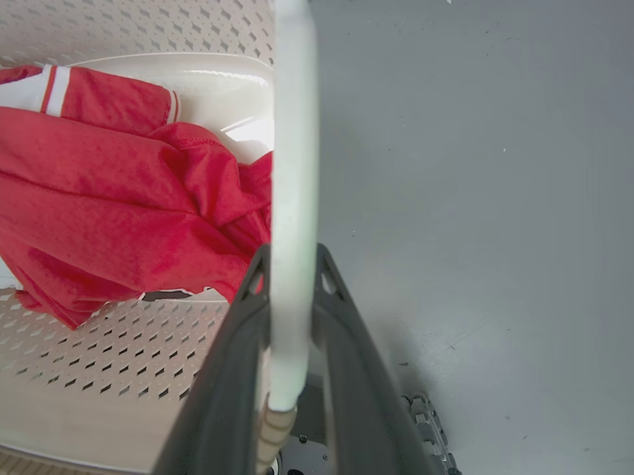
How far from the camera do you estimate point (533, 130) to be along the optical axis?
1.385 ft

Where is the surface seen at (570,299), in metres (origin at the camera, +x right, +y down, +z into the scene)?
(0.328, 0.081, 0.446)

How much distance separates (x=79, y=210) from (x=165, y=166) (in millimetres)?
57

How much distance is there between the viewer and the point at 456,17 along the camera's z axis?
16.26 inches

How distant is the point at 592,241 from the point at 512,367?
0.635 ft

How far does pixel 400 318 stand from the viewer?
48.4 centimetres

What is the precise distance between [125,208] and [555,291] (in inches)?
19.89

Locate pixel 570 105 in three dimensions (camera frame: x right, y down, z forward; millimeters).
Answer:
(305, -160, 412)

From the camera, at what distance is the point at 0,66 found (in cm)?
20.7

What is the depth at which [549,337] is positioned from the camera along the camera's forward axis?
17.99 inches

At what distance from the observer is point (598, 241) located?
431 millimetres

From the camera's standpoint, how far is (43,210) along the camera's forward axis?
0.179 meters

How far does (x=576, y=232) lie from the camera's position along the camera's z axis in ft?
1.422

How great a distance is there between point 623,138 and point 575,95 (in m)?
0.077

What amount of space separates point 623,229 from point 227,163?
19.22 inches

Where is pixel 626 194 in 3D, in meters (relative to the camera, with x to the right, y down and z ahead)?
(0.376, -0.052, 0.418)

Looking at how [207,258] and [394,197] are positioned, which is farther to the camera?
[394,197]

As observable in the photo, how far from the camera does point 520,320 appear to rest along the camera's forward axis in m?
0.459

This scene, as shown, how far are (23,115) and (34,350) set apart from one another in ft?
0.497

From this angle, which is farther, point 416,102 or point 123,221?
point 416,102

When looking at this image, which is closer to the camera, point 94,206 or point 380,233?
point 94,206
